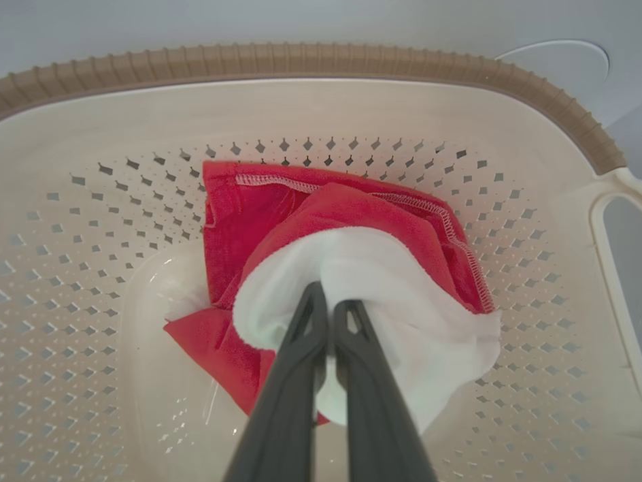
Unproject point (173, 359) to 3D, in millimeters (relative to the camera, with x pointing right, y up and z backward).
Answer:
(-101, -82, -234)

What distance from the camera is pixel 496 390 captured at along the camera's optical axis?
170 millimetres

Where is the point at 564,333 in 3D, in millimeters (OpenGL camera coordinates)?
(105, -40, -134)

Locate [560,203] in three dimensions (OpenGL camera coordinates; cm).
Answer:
(9.9, 1.5, -12.9)

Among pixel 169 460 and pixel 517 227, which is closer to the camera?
pixel 517 227

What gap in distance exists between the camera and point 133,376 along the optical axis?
230mm

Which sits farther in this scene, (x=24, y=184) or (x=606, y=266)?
(x=24, y=184)

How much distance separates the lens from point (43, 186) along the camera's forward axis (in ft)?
0.509

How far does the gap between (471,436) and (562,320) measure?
0.091 m

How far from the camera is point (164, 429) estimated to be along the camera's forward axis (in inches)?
8.89

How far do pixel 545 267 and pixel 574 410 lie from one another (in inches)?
2.37

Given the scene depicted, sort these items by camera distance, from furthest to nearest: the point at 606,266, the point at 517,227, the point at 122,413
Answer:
the point at 122,413 → the point at 517,227 → the point at 606,266

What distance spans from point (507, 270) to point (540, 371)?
0.048m

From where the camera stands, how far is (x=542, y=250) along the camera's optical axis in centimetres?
14.1

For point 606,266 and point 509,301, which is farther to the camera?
point 509,301

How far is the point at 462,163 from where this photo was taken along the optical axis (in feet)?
0.506

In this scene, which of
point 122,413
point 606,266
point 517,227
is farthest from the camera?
point 122,413

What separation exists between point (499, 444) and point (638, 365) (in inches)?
3.30

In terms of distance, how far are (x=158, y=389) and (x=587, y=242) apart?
26.1 cm

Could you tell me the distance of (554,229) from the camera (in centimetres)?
13.4

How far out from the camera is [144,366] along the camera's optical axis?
0.764 feet

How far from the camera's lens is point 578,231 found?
4.89 inches

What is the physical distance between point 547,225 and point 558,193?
0.049ft
